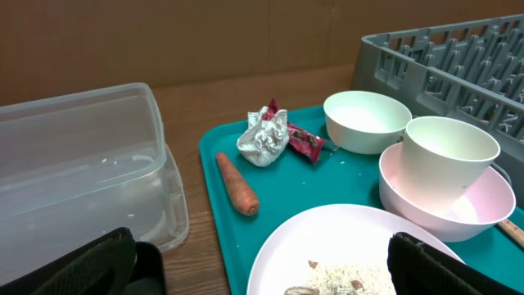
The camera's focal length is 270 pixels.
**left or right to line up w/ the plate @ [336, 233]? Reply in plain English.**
For the plate, it's right.

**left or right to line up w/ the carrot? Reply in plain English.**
For the carrot, it's left.

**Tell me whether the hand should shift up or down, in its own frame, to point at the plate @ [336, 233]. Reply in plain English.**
To aim directly at the plate @ [336, 233], the end effector must shift, in its own frame, down.

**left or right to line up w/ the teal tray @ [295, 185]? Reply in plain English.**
For the teal tray, it's right.

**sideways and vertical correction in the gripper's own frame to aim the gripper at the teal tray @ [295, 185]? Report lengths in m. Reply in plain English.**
It's 0.041 metres right and 0.116 metres down in the gripper's frame.

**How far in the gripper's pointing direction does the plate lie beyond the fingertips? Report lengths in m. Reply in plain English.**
0.129 metres.

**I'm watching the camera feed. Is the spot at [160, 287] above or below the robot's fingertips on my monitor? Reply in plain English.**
In the photo, the spot at [160, 287] is below the robot's fingertips.

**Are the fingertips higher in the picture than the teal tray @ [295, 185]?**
No.

